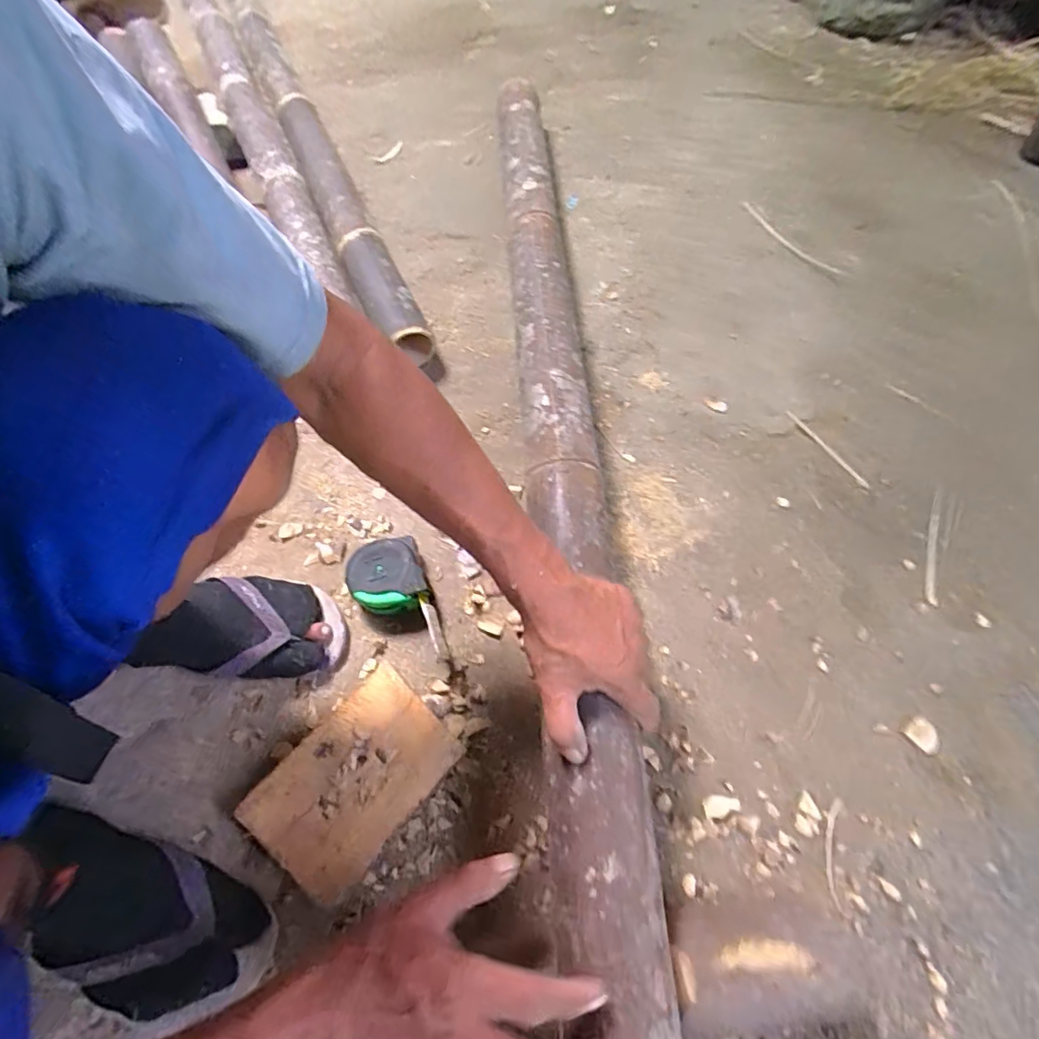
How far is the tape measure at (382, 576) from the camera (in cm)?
57.3
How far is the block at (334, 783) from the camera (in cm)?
48.3
